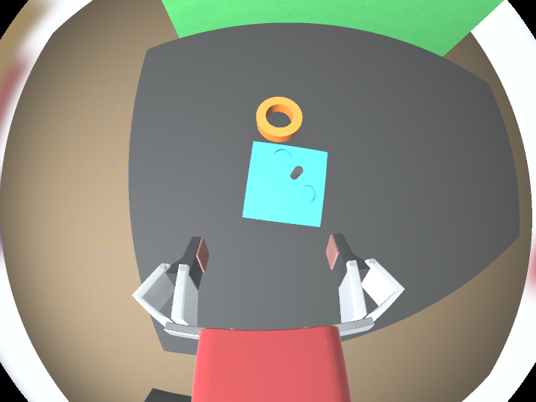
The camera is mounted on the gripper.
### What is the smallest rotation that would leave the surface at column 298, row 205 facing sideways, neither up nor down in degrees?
90

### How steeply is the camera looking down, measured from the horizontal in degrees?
87

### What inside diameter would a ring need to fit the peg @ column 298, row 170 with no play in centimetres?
0.9

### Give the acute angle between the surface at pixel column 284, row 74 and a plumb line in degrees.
90

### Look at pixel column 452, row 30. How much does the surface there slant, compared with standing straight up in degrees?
0

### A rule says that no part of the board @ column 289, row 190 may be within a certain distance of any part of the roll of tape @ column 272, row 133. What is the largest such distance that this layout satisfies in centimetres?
0.5

